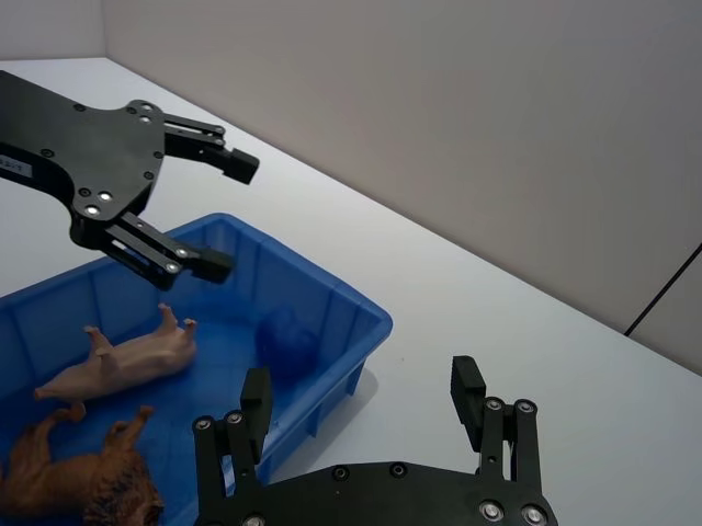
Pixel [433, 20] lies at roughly 18.4 in from the camera.
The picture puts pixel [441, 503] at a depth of 4.1 in.
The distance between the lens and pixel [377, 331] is 11.6 in.
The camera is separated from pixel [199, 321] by 13.9 in.
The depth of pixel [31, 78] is 26.9 in.
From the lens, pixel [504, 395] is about 14.4 in away.
